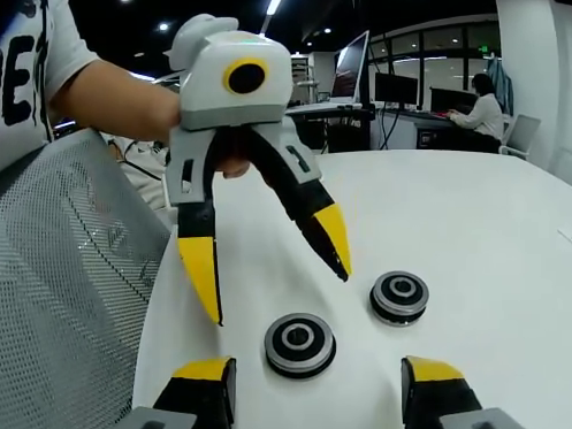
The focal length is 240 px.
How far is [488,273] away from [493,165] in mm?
561

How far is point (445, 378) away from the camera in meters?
0.059

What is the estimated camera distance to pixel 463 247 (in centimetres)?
21.0

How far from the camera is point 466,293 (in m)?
0.155

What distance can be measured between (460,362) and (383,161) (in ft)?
1.511

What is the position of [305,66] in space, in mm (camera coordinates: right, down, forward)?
(327, -3179, 4500)

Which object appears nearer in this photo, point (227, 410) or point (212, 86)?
point (227, 410)

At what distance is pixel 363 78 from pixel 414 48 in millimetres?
3974

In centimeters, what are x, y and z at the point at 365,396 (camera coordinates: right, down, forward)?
(4.3, 10.1, 10.4)

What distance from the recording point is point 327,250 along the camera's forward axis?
157 millimetres

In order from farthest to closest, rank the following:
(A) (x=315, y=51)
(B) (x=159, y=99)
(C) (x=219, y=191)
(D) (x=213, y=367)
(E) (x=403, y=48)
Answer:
(A) (x=315, y=51) > (E) (x=403, y=48) > (C) (x=219, y=191) > (B) (x=159, y=99) > (D) (x=213, y=367)

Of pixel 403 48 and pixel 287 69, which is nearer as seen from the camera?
pixel 287 69

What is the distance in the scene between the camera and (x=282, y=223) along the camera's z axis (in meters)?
0.292

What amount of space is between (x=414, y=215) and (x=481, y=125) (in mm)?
1859

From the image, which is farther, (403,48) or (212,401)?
(403,48)

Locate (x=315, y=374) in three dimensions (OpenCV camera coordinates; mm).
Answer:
(16, 91, 118)

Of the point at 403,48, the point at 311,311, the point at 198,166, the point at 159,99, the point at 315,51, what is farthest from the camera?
the point at 315,51

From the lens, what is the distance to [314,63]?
457.9 centimetres

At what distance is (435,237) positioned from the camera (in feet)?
0.764

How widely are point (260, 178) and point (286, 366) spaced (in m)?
0.370

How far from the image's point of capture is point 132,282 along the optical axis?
0.693 ft

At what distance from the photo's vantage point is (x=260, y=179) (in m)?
0.446

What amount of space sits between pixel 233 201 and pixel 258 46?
0.271 meters
